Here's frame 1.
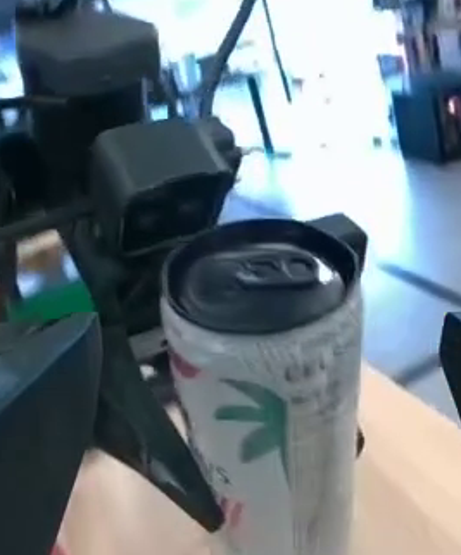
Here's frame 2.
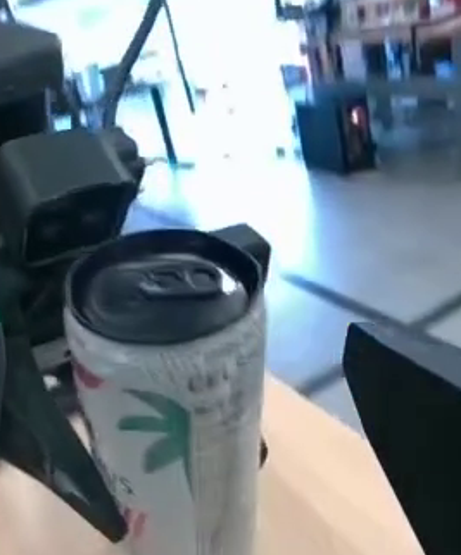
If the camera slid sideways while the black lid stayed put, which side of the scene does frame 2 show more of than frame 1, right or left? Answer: right
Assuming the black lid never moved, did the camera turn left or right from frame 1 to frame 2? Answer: right
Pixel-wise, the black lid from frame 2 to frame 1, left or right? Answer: right
